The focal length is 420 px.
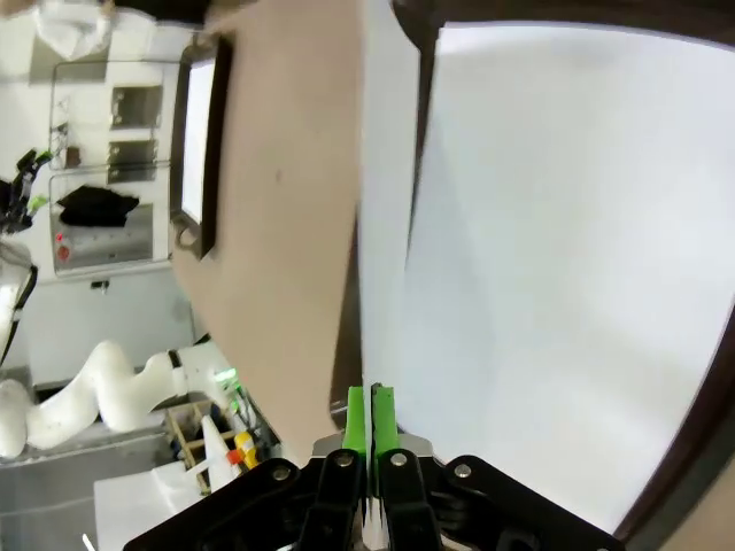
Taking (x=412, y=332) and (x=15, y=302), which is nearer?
(x=412, y=332)

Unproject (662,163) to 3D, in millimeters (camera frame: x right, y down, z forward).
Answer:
(139, -59, 156)

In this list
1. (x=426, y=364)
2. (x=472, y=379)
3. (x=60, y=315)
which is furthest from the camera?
(x=60, y=315)

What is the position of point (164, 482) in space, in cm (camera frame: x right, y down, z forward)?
(-73.5, 69.9, 125.0)

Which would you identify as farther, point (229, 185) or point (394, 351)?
point (229, 185)

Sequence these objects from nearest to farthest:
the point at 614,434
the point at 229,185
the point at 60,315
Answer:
the point at 614,434, the point at 229,185, the point at 60,315

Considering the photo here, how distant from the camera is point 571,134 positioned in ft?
0.632

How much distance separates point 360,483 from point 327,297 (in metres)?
0.318

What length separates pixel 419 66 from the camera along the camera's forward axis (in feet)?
0.869

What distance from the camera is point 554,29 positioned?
18.4 centimetres

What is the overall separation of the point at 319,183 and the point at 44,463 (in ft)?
14.178

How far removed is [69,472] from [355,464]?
14.196 feet

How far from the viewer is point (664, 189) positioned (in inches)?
6.21

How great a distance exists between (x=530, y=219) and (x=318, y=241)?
0.777ft

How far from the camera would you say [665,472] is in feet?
0.535

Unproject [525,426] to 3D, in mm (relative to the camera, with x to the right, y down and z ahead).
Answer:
(97, 86, 237)

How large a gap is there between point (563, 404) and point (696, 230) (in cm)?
12.2

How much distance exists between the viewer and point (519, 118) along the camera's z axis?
0.216 metres

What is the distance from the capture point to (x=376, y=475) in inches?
4.12

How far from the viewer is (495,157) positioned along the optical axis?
0.766ft

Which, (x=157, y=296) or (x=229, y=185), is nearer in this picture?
(x=229, y=185)

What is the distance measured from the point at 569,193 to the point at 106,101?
4396 millimetres

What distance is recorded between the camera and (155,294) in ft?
14.510
